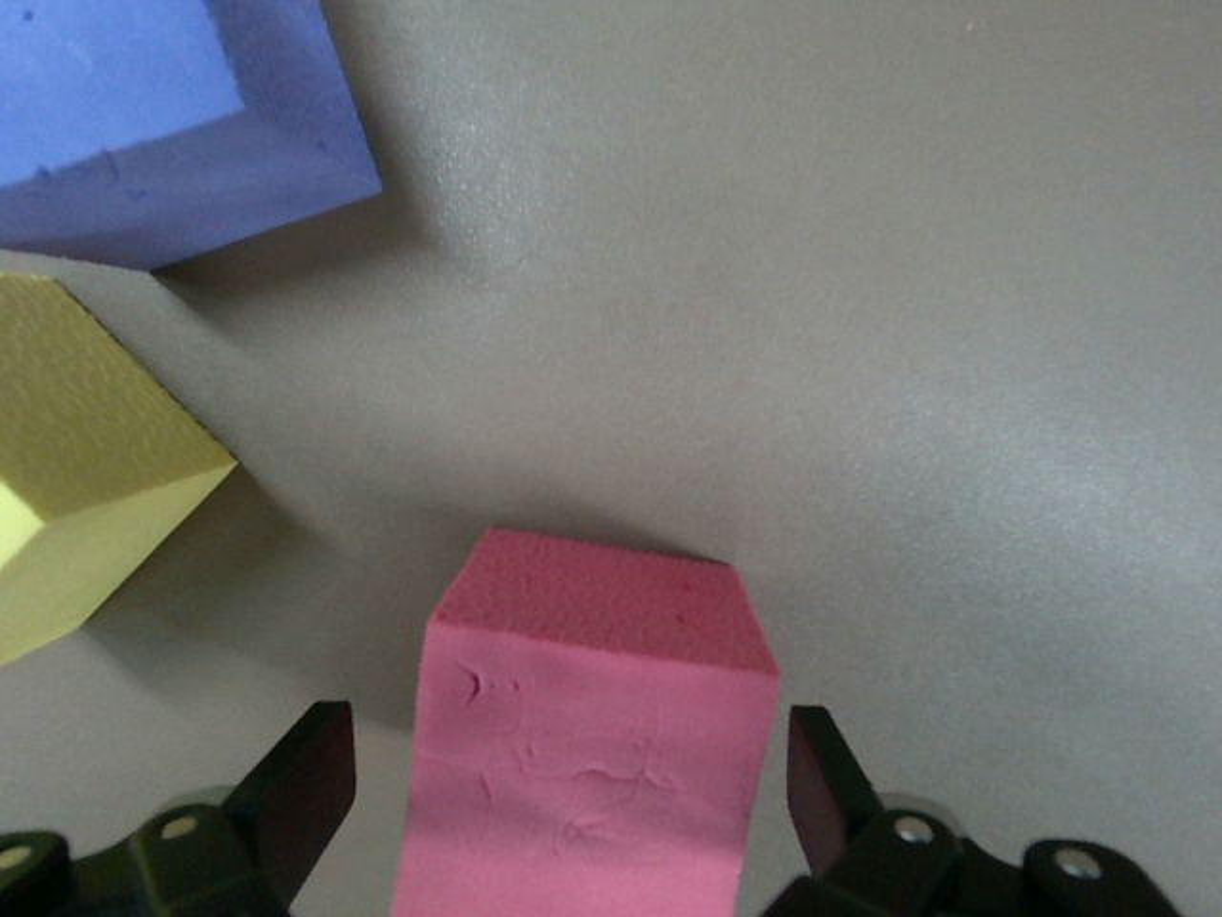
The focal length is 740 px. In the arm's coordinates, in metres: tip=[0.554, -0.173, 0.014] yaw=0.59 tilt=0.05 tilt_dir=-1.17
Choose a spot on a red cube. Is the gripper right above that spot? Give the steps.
Red cube: at (585, 757)
Going straight down, the gripper lands at: (570, 746)
Offset right in the picture ~ 0.006 m
Offset up in the picture ~ 0.020 m
Picture right, in the arm's axes = (cos(yaw), sin(yaw)) = (cos(0.59), sin(0.59)) = (0.831, 0.556)
Picture up, in the arm's axes = (-sin(yaw), cos(yaw)) = (-0.556, 0.831)
Move = offset right * picture right + offset up * picture up = 0.006 * (0.831, 0.556) + 0.020 * (-0.556, 0.831) = (-0.006, 0.020) m
New position = tip + move = (0.554, -0.173) + (-0.006, 0.020) = (0.548, -0.153) m
Length of the move = sqrt((-0.006)**2 + 0.020**2) = 0.021 m
Lined up (within 0.02 m)? 0.021 >= 0.02, so no
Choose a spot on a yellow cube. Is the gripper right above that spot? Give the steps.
Yellow cube: at (88, 470)
Going straight down, the gripper lands at: (570, 746)
Offset right in the picture ~ -0.084 m
Offset up in the picture ~ 0.066 m
Picture right, in the arm's axes = (cos(yaw), sin(yaw)) = (cos(0.59), sin(0.59)) = (0.831, 0.556)
Picture up, in the arm's axes = (-sin(yaw), cos(yaw)) = (-0.556, 0.831)
Move = offset right * picture right + offset up * picture up = -0.084 * (0.831, 0.556) + 0.066 * (-0.556, 0.831) = (-0.107, 0.008) m
New position = tip + move = (0.554, -0.173) + (-0.107, 0.008) = (0.447, -0.165) m
Length of the move = sqrt((-0.107)**2 + 0.008**2) = 0.107 m
Lined up (within 0.02 m)? 0.107 >= 0.02, so no
